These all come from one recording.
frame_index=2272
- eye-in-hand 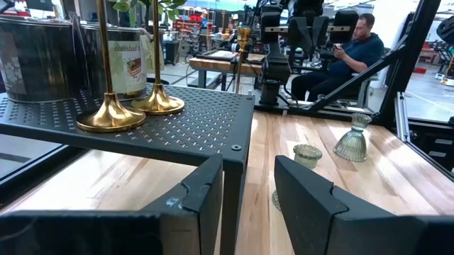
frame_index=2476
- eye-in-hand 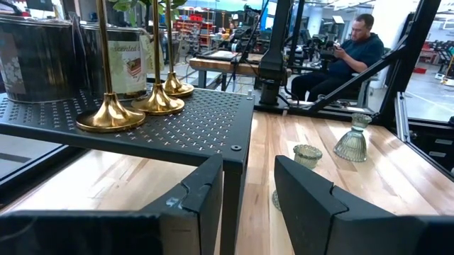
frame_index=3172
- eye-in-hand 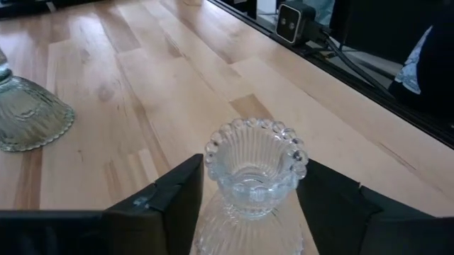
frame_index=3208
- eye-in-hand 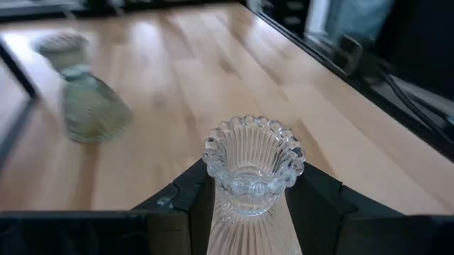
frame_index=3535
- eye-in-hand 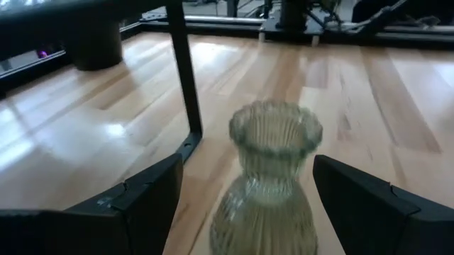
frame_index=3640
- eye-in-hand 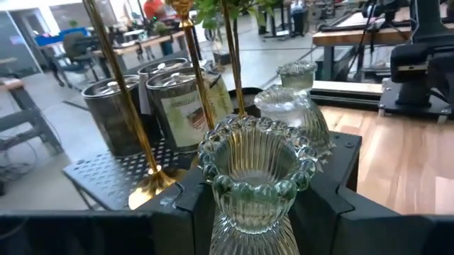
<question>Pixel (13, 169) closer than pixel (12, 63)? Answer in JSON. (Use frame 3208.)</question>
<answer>{"value": true}</answer>
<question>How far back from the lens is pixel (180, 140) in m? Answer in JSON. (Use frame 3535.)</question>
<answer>{"value_m": 0.260}</answer>
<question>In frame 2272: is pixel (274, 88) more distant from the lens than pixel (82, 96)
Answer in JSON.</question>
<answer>{"value": true}</answer>
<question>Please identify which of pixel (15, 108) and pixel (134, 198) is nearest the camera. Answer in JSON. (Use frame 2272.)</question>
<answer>{"value": "pixel (15, 108)"}</answer>
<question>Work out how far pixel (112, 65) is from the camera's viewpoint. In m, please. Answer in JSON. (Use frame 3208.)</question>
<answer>{"value_m": 0.434}</answer>
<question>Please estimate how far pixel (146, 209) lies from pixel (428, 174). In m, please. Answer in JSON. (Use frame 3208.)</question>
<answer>{"value_m": 0.329}</answer>
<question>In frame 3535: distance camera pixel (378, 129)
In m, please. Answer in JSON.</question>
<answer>{"value_m": 0.269}</answer>
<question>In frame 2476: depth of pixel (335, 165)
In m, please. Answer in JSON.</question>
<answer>{"value_m": 0.539}</answer>
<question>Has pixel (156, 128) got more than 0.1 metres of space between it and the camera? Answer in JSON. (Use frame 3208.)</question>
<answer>{"value": true}</answer>
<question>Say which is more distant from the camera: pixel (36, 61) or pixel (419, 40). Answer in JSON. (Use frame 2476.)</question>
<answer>{"value": "pixel (419, 40)"}</answer>
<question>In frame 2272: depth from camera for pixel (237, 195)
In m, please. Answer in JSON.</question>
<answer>{"value_m": 0.225}</answer>
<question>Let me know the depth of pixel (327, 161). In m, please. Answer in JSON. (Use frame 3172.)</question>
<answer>{"value_m": 0.255}</answer>
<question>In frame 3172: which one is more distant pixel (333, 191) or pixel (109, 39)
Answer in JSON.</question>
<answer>{"value": "pixel (109, 39)"}</answer>
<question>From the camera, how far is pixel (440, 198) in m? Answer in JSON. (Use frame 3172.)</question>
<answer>{"value_m": 0.221}</answer>
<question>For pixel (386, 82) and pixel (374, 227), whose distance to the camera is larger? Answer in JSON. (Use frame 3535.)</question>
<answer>{"value": "pixel (386, 82)"}</answer>
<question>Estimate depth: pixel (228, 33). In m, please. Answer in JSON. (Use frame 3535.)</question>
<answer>{"value_m": 0.578}</answer>
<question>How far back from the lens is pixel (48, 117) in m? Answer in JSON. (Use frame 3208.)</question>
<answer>{"value_m": 0.324}</answer>
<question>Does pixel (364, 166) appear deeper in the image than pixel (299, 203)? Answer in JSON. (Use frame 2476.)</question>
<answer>{"value": true}</answer>
